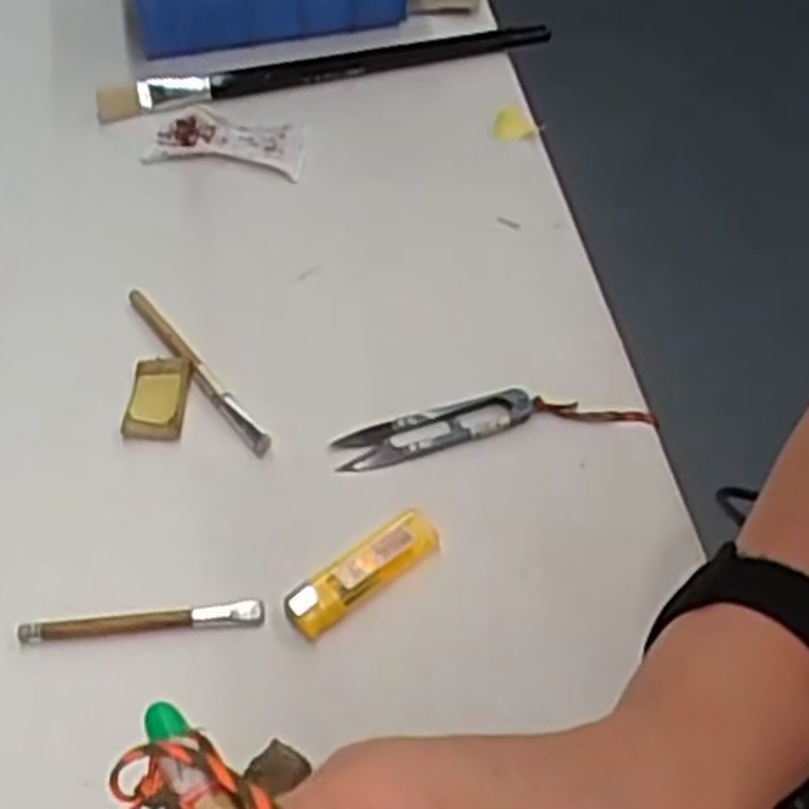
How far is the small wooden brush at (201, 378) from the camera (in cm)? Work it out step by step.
Edge pixels: (129, 293), (268, 451)
Real span across the view ≈ 11.2 cm
Span in pixels = sqrt((268 - 129)^2 + (451 - 293)^2) = 210 px
Focal length ≈ 1070 px
Distance = focal length * real span / span in pixels = 1070 * 11.2 / 210 = 57.1 cm
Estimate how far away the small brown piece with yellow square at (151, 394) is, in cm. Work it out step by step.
Edge pixels: (155, 357), (155, 441)
Real span across the view ≈ 4.4 cm
Span in pixels = 441 - 357 = 84 px
Distance = focal length * real span / span in pixels = 1070 * 4.4 / 84 = 56.0 cm
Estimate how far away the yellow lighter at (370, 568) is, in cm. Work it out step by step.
Edge pixels: (290, 625), (430, 522)
Real span across the view ≈ 8.1 cm
Span in pixels = sqrt((430 - 290)^2 + (625 - 522)^2) = 174 px
Distance = focal length * real span / span in pixels = 1070 * 8.1 / 174 = 49.8 cm
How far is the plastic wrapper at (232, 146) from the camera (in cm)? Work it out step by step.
Edge pixels: (156, 132), (304, 151)
Real span across the view ≈ 9.3 cm
Span in pixels = sqrt((304 - 156)^2 + (151 - 132)^2) = 149 px
Distance = focal length * real span / span in pixels = 1070 * 9.3 / 149 = 66.8 cm
